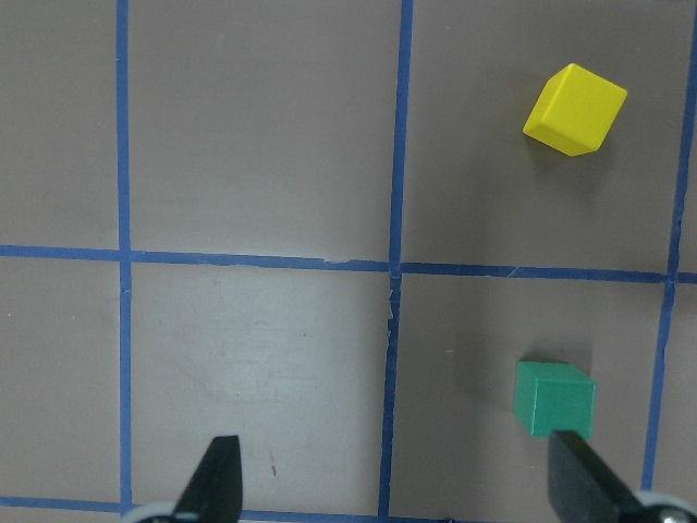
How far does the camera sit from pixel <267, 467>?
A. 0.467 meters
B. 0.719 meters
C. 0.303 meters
A.
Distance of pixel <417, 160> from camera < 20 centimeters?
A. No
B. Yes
A.
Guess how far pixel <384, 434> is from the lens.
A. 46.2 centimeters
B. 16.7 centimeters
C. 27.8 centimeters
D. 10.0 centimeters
A.
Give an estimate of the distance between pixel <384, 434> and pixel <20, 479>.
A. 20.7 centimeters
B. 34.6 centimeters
B.
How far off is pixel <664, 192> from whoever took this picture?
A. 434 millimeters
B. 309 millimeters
A.
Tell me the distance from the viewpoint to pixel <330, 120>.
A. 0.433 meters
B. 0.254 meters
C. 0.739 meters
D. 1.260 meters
A.
